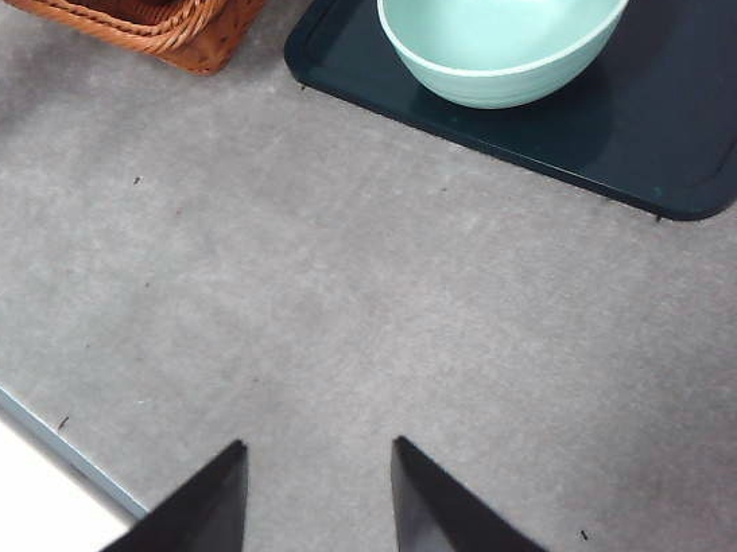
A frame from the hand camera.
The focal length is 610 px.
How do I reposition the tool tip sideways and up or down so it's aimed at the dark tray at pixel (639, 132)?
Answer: right: 0.159 meters; up: 0.046 meters
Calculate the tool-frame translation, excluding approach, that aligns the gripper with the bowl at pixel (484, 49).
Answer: right: 0.094 meters; up: 0.087 meters
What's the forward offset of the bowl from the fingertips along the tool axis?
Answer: 0.270 meters
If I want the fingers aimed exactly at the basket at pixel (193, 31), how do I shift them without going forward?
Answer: left: 0.070 meters; up: 0.096 meters
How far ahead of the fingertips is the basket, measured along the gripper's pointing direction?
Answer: 0.273 meters
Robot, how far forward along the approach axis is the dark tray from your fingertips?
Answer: 0.209 meters
